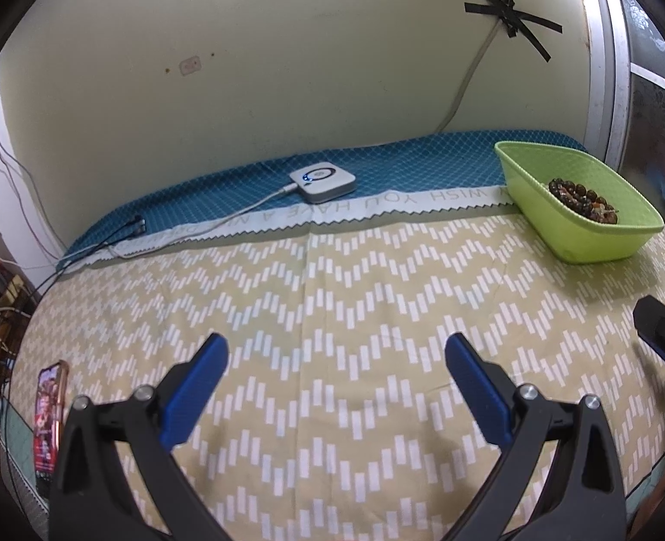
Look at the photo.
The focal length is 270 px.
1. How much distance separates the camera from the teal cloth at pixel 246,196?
Roughly 33.7 cm from the viewpoint.
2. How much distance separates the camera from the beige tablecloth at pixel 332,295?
Roughly 18.2 cm from the viewpoint.
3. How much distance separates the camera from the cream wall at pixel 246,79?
Roughly 28.5 cm from the viewpoint.
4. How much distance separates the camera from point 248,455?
Roughly 11.1 cm from the viewpoint.
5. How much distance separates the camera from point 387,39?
Roughly 25.5 cm from the viewpoint.
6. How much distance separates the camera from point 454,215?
Roughly 22.6 cm from the viewpoint.
